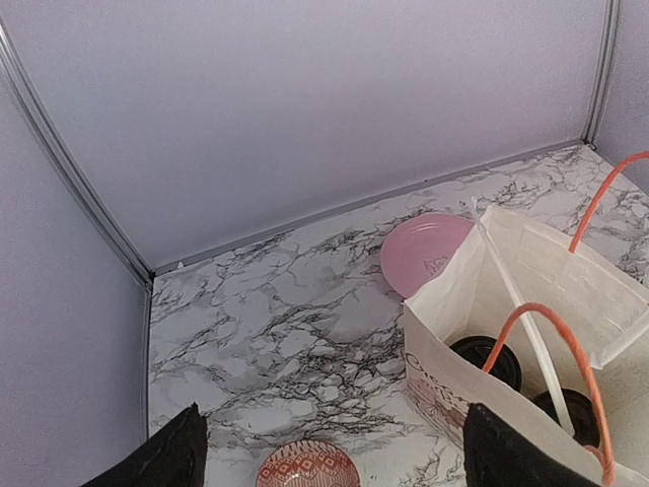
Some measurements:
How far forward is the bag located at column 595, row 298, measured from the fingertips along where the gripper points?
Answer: 11.1cm
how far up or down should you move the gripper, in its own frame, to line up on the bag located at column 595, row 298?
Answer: down: 3.3cm
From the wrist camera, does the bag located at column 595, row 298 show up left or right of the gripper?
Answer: right
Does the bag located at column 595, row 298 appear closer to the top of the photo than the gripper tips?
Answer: yes
